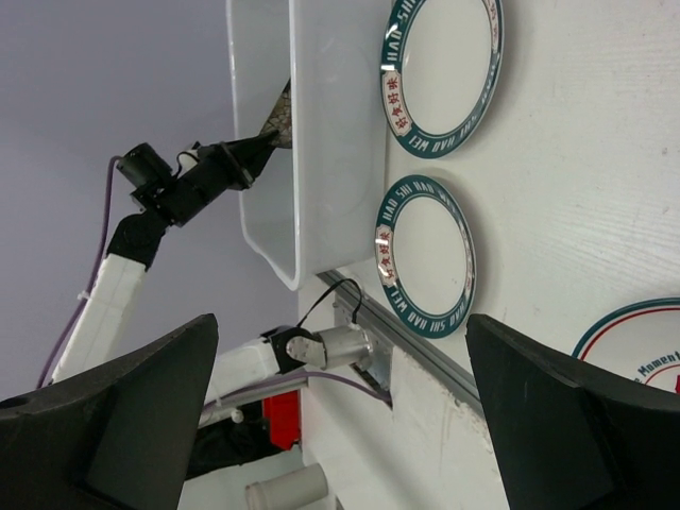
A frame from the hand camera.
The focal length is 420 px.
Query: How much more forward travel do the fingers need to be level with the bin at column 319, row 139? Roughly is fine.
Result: 0.35 metres.
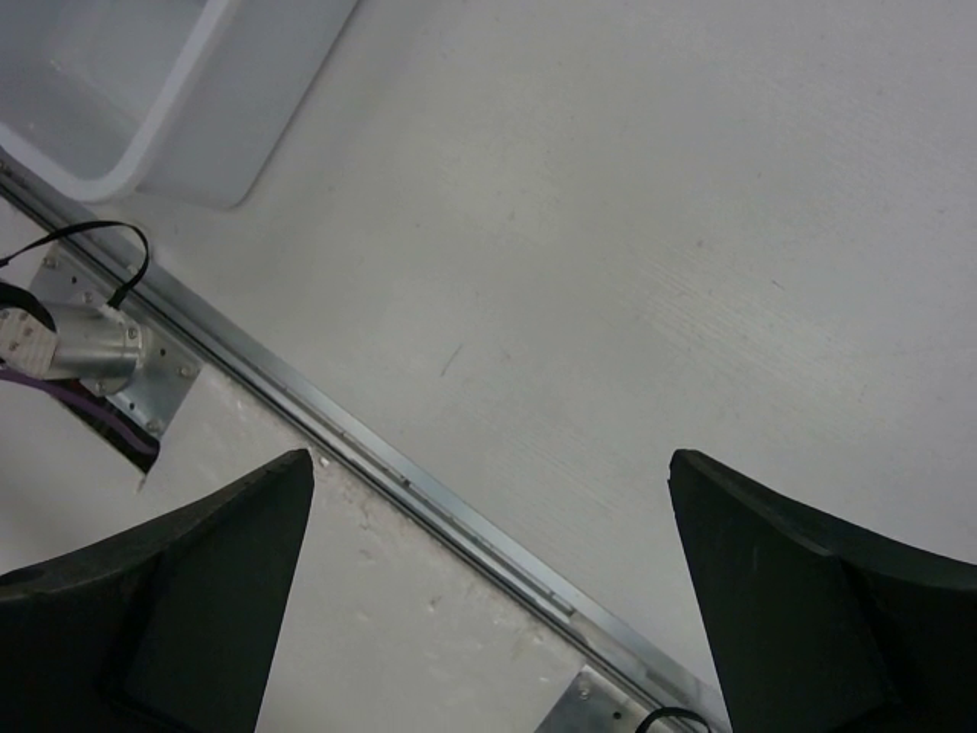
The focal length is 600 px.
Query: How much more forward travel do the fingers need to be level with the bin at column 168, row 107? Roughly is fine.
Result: 0.29 metres.
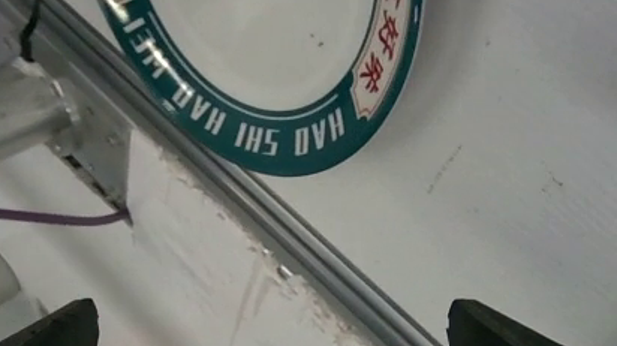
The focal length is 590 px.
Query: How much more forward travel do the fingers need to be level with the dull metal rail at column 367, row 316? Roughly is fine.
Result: 0.09 metres.
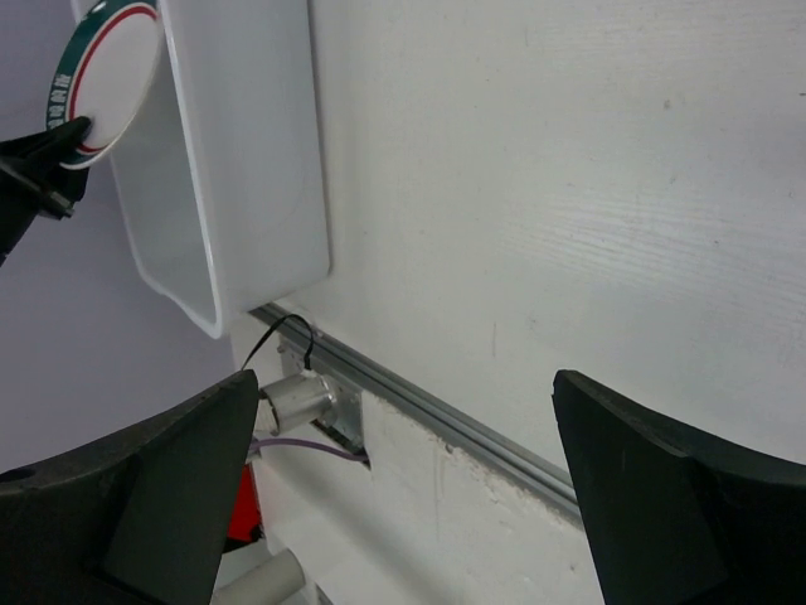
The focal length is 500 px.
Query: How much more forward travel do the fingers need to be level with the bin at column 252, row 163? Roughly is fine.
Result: 0.31 metres.
